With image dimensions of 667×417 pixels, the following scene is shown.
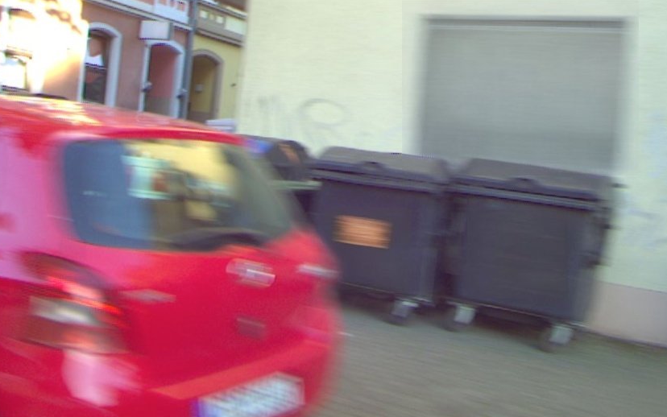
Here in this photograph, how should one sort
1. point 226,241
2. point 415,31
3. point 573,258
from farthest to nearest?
1. point 415,31
2. point 573,258
3. point 226,241

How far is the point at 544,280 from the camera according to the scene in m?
6.44

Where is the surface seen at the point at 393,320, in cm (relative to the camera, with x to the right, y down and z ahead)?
(53, 95, 703)

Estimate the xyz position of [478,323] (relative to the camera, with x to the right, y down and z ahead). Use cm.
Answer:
(135, 103, 740)

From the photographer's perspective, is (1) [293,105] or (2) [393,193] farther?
(1) [293,105]

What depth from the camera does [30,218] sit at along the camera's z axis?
258cm

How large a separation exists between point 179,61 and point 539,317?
66.7 feet

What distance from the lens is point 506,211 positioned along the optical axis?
661cm

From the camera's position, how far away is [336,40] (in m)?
8.76

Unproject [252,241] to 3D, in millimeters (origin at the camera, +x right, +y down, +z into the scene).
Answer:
(-294, 114, 2942)

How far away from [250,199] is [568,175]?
13.3 feet

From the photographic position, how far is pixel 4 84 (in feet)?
70.4

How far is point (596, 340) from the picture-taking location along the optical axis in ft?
23.5

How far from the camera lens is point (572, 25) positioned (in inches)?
300

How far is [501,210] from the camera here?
6.63 metres

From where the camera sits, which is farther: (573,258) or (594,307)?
(594,307)

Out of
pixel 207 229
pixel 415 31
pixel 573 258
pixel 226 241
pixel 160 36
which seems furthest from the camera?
pixel 160 36

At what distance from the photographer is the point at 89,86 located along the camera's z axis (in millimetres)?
22439

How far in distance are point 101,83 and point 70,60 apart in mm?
1413

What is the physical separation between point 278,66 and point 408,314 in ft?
11.8

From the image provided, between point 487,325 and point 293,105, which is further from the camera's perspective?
point 293,105

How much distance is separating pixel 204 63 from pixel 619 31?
68.8ft

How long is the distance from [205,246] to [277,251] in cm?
37
